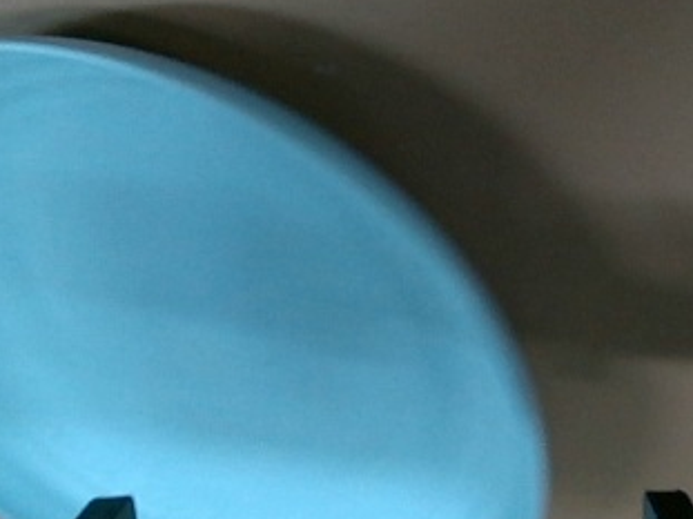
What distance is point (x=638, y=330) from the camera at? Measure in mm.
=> 188 mm
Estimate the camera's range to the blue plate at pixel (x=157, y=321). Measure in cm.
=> 23.5 cm
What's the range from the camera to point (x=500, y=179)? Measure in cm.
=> 17.7 cm
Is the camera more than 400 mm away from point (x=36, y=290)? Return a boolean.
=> false
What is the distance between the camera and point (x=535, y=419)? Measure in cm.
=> 21.3 cm
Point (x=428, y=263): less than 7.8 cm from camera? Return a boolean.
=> false
